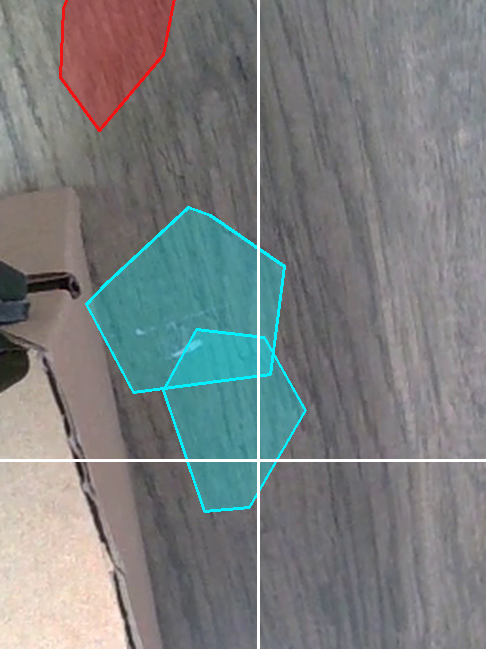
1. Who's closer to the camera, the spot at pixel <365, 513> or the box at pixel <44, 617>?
the box at pixel <44, 617>
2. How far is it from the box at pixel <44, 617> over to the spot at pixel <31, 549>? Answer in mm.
12 millimeters
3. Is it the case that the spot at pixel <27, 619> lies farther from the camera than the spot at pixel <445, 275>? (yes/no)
no
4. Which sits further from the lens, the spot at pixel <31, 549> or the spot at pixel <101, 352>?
the spot at pixel <101, 352>
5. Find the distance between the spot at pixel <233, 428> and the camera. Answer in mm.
270 millimeters
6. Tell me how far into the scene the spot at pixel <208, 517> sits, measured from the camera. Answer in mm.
277 millimeters
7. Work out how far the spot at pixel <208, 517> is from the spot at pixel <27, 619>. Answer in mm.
167 millimeters
